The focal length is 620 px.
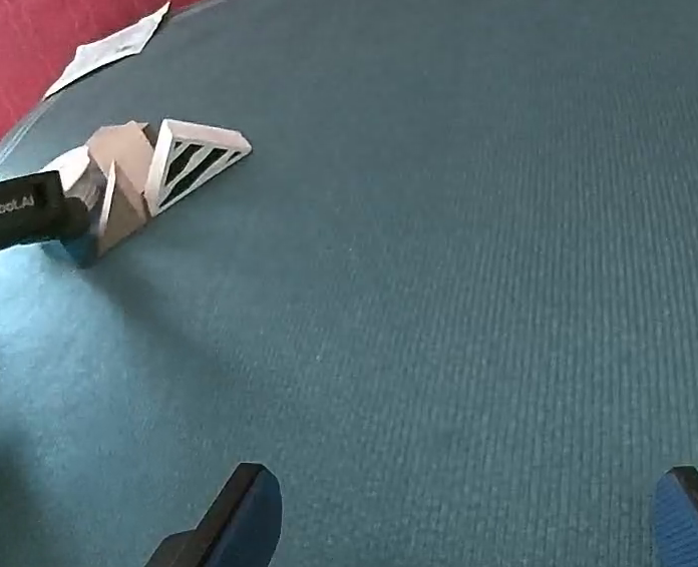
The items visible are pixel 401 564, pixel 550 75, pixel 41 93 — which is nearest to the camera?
pixel 401 564

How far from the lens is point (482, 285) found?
0.177 meters

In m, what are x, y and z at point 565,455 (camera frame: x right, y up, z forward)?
(0.048, -0.039, 0.131)

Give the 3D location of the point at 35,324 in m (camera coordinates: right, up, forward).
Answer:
(-0.152, -0.017, 0.270)

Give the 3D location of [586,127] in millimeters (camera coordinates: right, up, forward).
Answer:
(85, 58, 211)

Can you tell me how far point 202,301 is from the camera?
22.5cm

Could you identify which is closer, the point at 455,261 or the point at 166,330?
the point at 455,261

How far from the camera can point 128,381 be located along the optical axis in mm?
212

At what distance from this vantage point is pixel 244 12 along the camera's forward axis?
1.638 feet

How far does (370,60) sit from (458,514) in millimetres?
257

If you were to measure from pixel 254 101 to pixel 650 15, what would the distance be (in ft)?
0.709

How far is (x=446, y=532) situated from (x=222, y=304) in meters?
0.121

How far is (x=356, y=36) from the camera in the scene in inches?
14.02

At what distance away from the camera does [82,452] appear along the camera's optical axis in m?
0.197

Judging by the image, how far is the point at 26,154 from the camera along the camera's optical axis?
485 millimetres

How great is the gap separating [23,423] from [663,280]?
23.6cm

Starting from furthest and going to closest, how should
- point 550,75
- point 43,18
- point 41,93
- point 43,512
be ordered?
point 41,93 → point 43,18 → point 550,75 → point 43,512

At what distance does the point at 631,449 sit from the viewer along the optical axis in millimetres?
125

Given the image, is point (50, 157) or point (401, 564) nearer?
point (401, 564)

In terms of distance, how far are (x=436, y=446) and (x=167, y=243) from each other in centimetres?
16.6

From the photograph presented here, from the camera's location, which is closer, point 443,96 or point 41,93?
point 443,96

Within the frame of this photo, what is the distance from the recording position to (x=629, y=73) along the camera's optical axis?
226mm

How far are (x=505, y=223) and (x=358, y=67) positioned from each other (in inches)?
6.63
